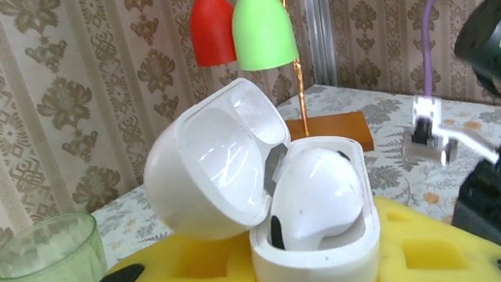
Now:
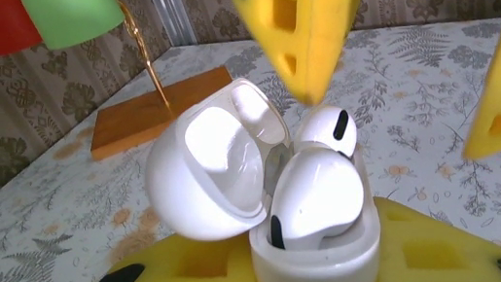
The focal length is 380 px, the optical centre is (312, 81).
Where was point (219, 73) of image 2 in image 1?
[355, 117]
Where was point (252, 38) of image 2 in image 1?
[389, 91]
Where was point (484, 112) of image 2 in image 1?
moved
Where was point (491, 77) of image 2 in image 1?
moved
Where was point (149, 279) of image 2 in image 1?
on the gripper
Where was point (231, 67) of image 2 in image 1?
[367, 114]
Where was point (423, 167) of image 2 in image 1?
out of view
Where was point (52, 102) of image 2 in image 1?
hidden
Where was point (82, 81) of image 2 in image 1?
hidden
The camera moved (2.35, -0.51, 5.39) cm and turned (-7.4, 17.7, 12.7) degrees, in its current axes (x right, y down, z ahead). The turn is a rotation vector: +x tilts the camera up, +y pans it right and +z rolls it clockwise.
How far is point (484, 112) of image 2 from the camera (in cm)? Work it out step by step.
In image 1: it moved, so can't triangulate
Depth by eye ≈ 8.5 cm
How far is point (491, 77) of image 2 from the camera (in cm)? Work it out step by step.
In image 1: it moved, so can't triangulate
Depth by eye ≈ 8.2 cm
